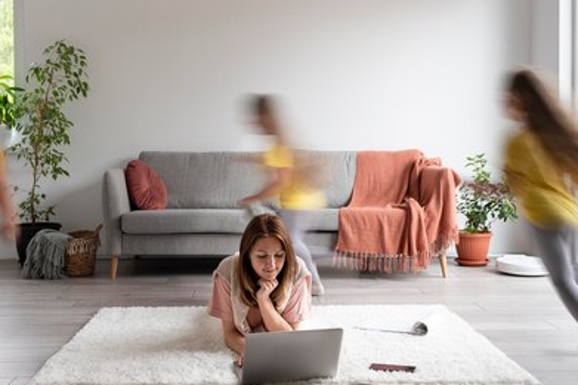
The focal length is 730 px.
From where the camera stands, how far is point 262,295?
7.59 ft

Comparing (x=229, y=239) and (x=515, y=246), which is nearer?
(x=229, y=239)

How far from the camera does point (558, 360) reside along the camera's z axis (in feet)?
8.41

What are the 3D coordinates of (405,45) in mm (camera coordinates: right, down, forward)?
(861, -1086, 5404)

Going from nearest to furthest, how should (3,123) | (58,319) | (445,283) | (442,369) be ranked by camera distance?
1. (442,369)
2. (58,319)
3. (445,283)
4. (3,123)

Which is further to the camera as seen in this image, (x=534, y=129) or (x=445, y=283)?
(x=445, y=283)

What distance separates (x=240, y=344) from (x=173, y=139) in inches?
122

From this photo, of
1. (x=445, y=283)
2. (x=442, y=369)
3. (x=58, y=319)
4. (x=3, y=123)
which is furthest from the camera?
(x=3, y=123)

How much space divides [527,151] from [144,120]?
11.0ft

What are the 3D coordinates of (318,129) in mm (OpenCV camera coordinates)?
(217, -464, 5379)

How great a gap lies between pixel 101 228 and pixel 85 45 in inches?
53.4

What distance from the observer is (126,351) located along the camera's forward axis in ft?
8.52

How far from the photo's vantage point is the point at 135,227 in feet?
14.3

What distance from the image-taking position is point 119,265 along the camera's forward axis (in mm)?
5006

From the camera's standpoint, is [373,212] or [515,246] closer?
[373,212]

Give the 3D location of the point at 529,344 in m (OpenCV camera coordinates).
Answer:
(0.92, 0.58, 2.80)

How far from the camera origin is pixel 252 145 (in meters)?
5.33

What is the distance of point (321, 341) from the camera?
219 centimetres

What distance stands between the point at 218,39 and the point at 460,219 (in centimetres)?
222

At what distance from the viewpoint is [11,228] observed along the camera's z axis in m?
2.37

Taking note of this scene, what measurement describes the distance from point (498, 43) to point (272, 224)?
12.2ft

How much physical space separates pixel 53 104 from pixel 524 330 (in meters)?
3.48

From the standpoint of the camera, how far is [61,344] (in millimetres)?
2777
